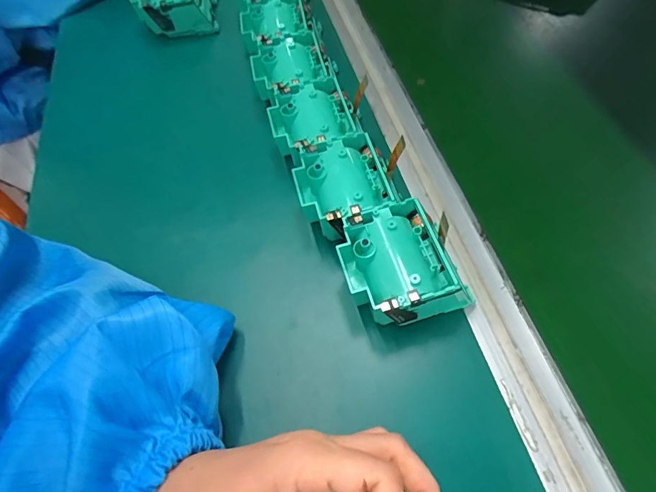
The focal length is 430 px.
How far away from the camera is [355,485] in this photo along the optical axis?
0.567ft

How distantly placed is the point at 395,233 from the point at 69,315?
0.626 ft

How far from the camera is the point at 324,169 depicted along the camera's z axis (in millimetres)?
324

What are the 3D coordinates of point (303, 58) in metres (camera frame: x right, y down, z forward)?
(-0.020, -0.170, 0.396)

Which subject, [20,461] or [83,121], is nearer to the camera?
[20,461]

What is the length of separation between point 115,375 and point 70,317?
0.196ft

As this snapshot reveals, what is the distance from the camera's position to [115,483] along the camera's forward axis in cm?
19.0

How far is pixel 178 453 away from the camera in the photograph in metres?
0.200

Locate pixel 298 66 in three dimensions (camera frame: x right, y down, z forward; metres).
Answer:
(-0.025, -0.161, 0.390)

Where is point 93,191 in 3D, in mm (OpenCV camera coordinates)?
(-572, -136, 1131)

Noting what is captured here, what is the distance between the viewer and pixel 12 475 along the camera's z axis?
19.5 cm

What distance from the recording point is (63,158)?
3.524 ft

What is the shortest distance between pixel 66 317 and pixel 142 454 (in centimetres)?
9.2

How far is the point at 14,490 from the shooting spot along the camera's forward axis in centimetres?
19.4

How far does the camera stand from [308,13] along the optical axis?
46.0cm

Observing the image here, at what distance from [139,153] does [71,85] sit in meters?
0.171

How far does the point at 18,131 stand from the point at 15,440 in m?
0.729

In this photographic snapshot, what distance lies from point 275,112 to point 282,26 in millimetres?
114

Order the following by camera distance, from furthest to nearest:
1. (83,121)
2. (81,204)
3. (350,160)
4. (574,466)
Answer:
(81,204) > (83,121) > (350,160) > (574,466)

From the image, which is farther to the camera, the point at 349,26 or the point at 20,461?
the point at 349,26

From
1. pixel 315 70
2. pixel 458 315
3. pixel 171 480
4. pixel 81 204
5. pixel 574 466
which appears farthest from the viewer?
pixel 81 204

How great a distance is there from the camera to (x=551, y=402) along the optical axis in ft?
0.819

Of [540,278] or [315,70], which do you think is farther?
[540,278]
